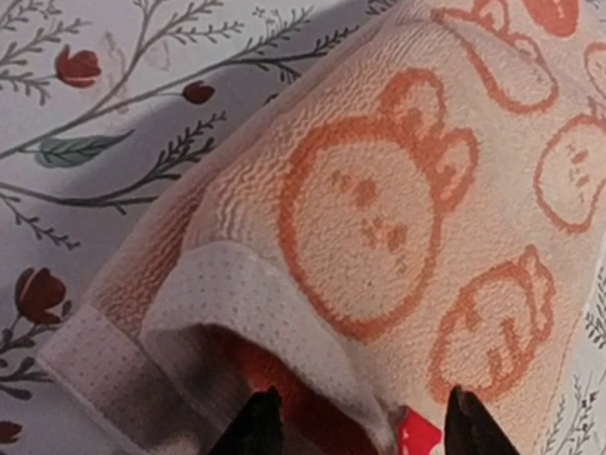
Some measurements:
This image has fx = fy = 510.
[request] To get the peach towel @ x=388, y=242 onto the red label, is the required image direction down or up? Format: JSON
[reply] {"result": "down"}
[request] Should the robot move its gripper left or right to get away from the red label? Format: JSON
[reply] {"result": "left"}
